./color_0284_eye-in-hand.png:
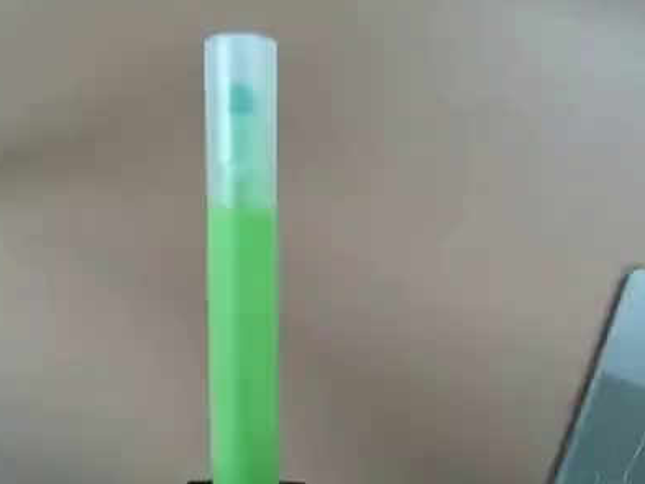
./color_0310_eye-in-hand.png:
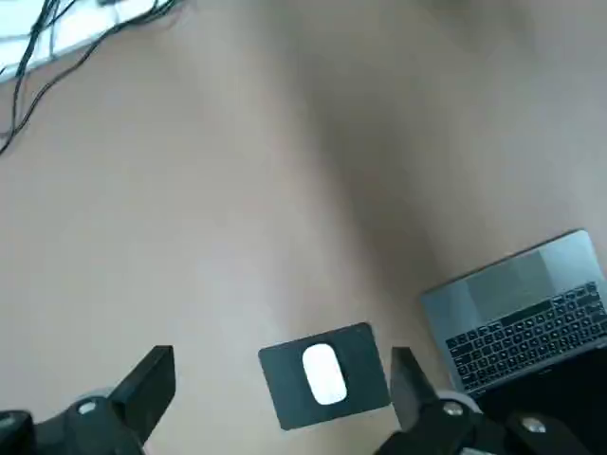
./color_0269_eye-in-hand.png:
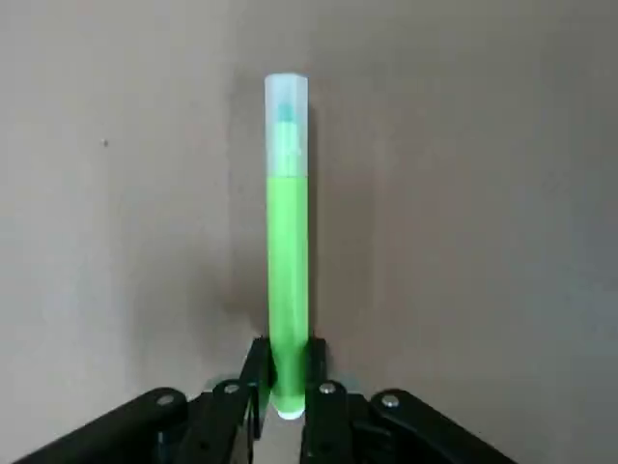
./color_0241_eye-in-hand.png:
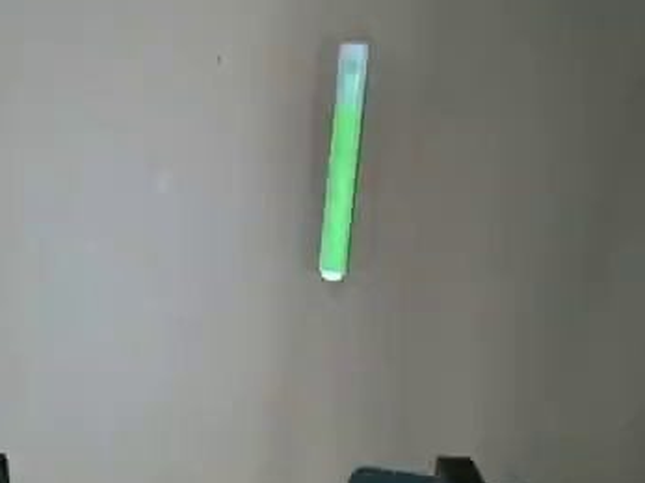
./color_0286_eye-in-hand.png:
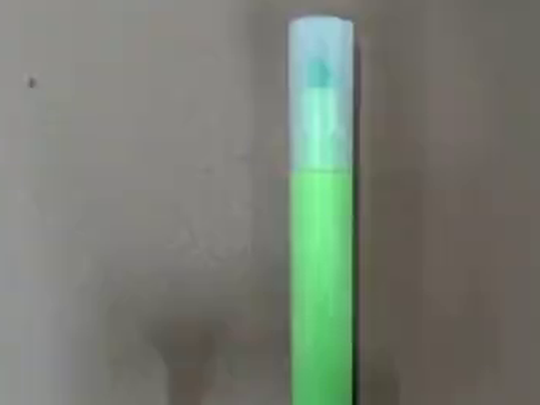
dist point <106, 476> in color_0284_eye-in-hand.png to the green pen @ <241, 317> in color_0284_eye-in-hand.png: 393 mm.
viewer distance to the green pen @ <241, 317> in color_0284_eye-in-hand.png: 133 mm.
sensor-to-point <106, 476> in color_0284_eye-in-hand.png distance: 459 mm.
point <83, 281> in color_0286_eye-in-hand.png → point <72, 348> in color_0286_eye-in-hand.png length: 19 mm.
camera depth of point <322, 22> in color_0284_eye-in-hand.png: 537 mm.
